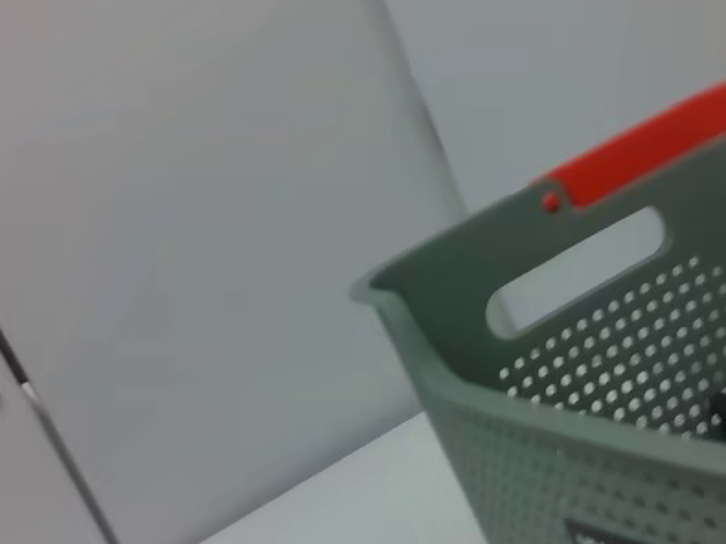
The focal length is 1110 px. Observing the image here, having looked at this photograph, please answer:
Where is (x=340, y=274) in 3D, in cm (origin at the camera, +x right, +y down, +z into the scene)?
(-1.8, 0.2, 89.9)

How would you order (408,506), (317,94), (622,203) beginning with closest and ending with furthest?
(622,203) → (408,506) → (317,94)

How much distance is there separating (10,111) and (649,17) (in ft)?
1.459

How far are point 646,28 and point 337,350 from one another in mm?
373

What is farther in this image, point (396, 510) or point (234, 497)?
point (234, 497)

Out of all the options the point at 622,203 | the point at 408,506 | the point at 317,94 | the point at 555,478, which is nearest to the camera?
the point at 555,478

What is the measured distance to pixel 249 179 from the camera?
0.867 m

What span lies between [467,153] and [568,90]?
0.519 ft

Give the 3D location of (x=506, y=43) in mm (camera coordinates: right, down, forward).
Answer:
(100, -159, 776)

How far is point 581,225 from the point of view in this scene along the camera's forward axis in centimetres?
55.1

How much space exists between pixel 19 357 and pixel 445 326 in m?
0.420

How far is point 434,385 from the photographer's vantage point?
0.422m

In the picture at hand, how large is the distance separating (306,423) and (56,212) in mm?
252

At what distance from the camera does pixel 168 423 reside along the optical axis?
86.2 cm

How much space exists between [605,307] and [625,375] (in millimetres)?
38

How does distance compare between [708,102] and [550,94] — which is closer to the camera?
[708,102]

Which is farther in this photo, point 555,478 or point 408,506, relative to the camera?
point 408,506

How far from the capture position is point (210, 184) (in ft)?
2.814

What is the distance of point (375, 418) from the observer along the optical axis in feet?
3.010

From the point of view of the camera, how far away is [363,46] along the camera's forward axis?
889mm

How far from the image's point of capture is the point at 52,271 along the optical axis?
32.51 inches

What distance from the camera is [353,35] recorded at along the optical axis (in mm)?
886

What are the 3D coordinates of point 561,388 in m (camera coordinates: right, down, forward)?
(0.100, 0.059, 0.552)
